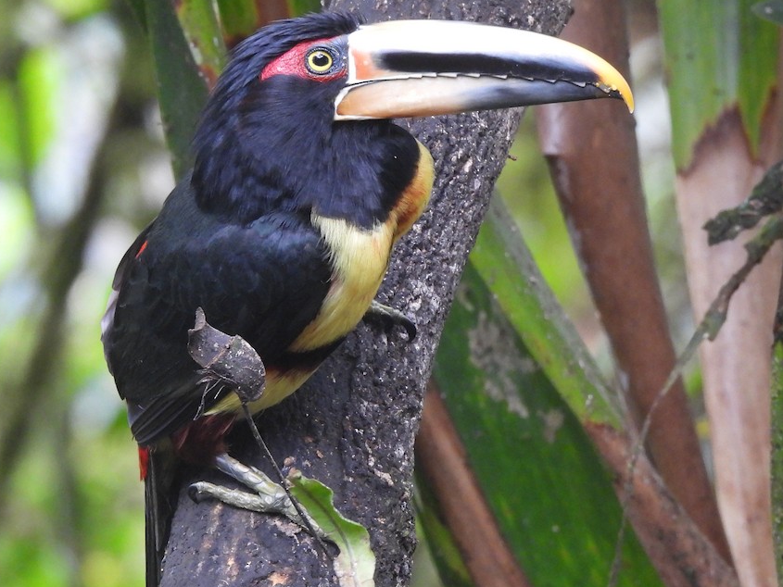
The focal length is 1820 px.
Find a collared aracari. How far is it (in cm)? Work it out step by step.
Position in the image: (297, 213)
Endpoints: (129, 418), (458, 22)
Span in the image = √((458 - 129)² + (418 - 22)²) = 515 px
Actual span ≈ 19.5 cm
Depth = focal length · actual span / span in the image = 1820 · 19.5 / 515 = 68.9 cm
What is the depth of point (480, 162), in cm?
69.7
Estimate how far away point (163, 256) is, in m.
0.707
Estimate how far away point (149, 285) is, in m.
0.716
